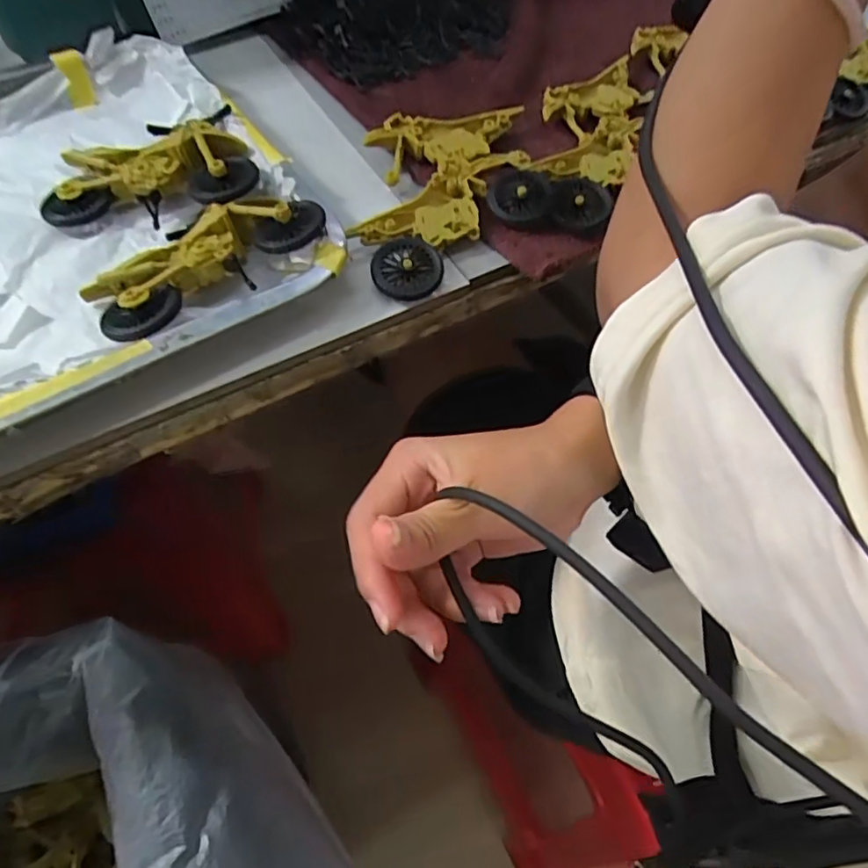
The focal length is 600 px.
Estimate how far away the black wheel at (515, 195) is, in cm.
34.7
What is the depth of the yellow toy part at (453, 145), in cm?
37.0
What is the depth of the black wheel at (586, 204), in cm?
35.0
